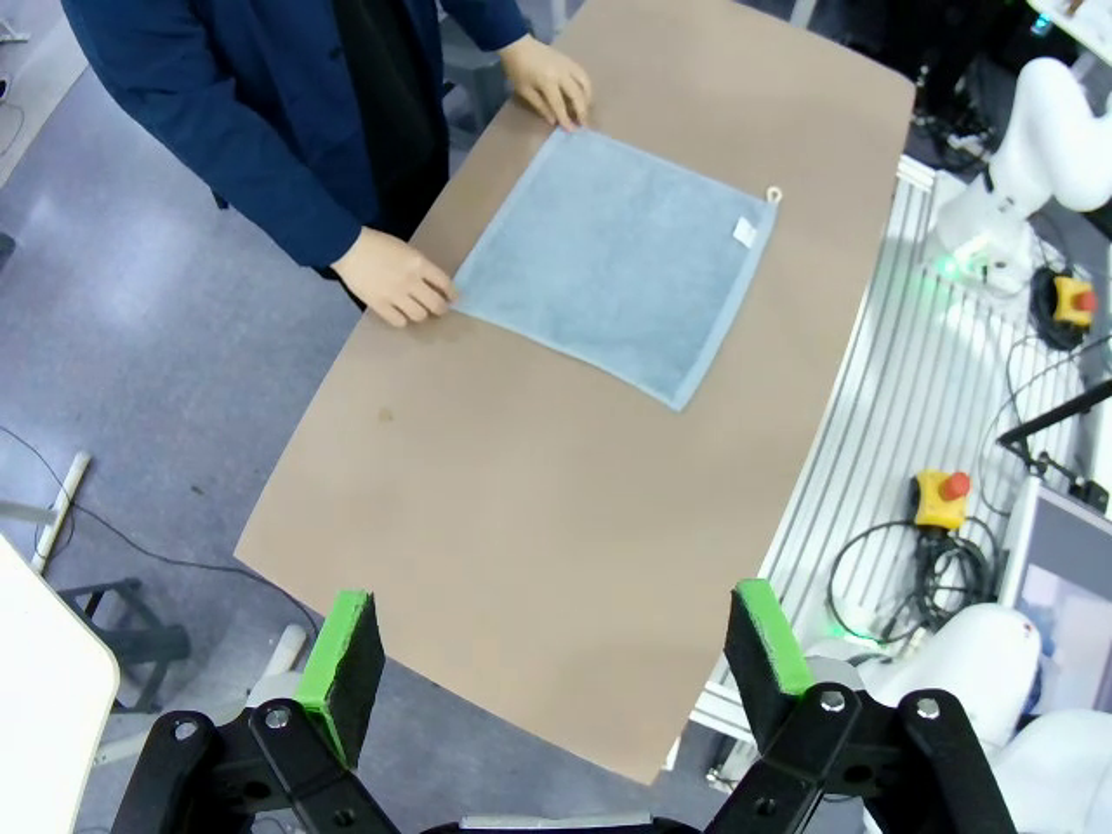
The real-world width of the towel is close to 35.4 cm.
